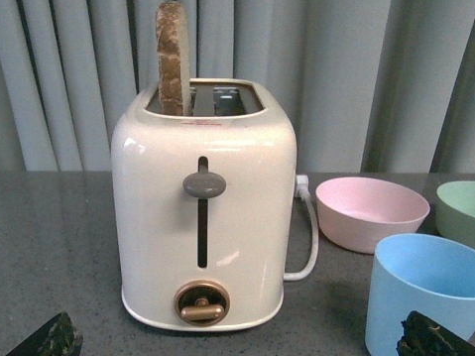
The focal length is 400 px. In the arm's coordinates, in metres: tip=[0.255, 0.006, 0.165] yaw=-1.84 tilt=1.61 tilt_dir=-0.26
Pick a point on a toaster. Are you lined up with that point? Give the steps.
Toaster: pixel (201, 219)
Spot straight below the gripper: below the picture
Error right in the picture ≈ -0.006 m
Error up in the picture ≈ 0.141 m
Picture right, in the arm's axes = (cos(yaw), sin(yaw)) = (cos(-1.84), sin(-1.84)) = (-0.266, -0.964)
Picture up, in the arm's axes = (-sin(yaw), cos(yaw)) = (0.964, -0.266)
Move = error right · picture right + error up · picture up = -0.006 · (-0.266, -0.964) + 0.141 · (0.964, -0.266) = (0.138, -0.032) m
New position = tip + move = (0.255, 0.006) + (0.138, -0.032) = (0.393, -0.026) m
Length of the move = √(0.138² + (-0.032)²) = 0.142 m
Lined up (within 0.02 m)? 0.142 ≥ 0.02, so no
